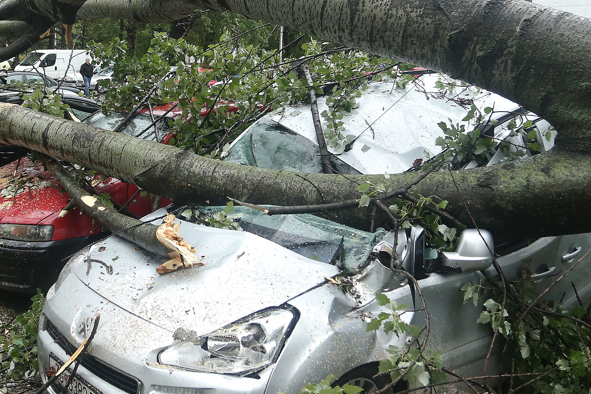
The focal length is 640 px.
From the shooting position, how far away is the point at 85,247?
396cm

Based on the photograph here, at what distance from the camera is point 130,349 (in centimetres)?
289

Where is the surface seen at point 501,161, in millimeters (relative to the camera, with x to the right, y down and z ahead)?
(1183, -211, 3966)

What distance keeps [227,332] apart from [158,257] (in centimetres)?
91

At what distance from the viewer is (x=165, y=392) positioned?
2756 mm

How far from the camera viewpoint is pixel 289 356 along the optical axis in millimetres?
2836

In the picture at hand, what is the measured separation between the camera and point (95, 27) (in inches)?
821

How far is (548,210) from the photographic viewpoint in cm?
293

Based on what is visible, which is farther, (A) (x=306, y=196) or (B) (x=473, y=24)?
(A) (x=306, y=196)

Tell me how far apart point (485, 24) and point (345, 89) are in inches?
82.2

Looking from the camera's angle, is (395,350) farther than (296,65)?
No

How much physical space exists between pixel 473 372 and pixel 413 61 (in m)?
1.76

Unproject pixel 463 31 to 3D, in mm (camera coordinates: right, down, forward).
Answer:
(688, -693, 2800)

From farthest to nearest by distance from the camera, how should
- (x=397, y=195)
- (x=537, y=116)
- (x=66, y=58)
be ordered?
1. (x=66, y=58)
2. (x=537, y=116)
3. (x=397, y=195)

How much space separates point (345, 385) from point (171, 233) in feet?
4.80

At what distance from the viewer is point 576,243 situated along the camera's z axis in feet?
14.6

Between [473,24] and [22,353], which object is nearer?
[473,24]

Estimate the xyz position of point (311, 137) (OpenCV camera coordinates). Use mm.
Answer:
(93, -411, 4474)

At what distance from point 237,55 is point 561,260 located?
2808 millimetres

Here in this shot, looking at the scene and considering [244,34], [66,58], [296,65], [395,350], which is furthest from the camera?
[66,58]

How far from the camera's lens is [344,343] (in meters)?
2.97

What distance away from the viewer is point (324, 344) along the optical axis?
115 inches

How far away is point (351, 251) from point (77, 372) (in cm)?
152
